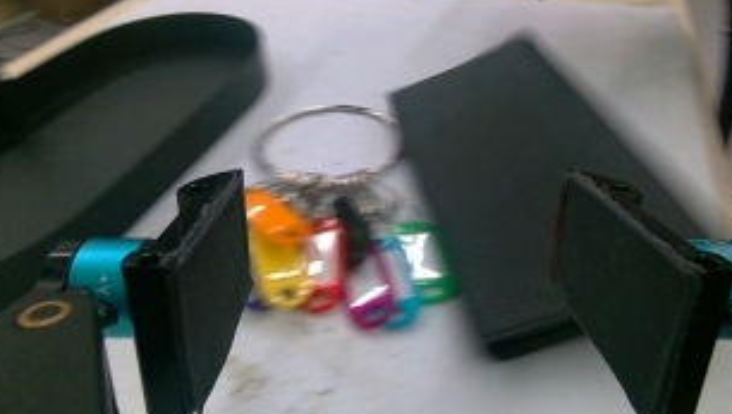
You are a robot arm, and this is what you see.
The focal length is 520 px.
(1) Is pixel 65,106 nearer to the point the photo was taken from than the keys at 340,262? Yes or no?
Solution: No.
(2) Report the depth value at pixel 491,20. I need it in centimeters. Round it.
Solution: 43 centimeters.
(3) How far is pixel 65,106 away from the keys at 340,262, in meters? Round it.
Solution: 0.27 meters.
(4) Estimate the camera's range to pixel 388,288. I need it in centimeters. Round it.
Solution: 22 centimeters.
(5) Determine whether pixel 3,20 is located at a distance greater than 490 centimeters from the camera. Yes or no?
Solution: No.
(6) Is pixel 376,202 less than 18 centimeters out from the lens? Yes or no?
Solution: No.
